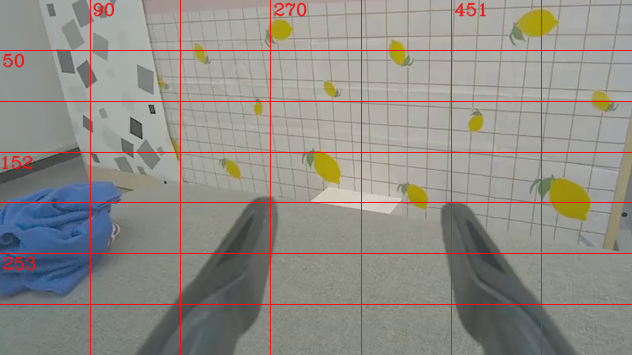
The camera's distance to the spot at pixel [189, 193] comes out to 63 cm.
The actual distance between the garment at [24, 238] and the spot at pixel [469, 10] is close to 81 cm.
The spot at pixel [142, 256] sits 46 cm from the camera.
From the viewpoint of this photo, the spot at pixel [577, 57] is 74 cm away.
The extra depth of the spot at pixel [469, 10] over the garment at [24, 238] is 41 cm.
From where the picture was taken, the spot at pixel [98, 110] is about 151 cm away.
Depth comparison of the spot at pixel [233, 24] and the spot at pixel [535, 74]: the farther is the spot at pixel [233, 24].
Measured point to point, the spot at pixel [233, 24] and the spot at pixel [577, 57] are 81 cm apart.
